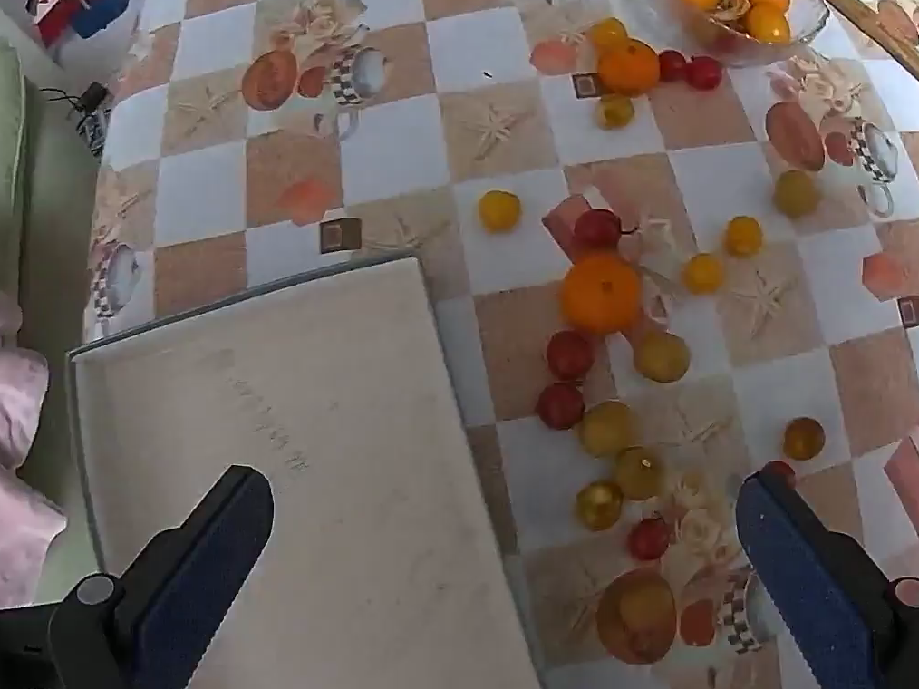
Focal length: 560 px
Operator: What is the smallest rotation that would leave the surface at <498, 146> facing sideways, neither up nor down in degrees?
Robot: 90
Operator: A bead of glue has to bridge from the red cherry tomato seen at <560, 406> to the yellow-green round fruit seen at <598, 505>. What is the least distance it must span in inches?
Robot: 1
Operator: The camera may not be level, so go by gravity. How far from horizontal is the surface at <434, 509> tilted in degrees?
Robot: 2
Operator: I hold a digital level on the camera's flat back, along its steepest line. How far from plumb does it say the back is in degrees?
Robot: 78
